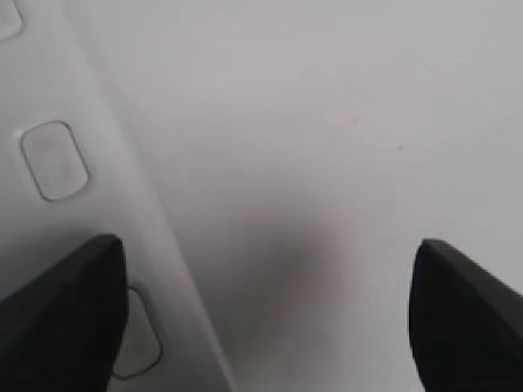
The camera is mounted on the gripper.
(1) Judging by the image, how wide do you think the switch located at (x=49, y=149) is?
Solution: 1 cm
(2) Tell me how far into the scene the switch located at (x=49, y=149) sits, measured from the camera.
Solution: 13 cm
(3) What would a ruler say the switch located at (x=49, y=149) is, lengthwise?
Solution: 2 cm
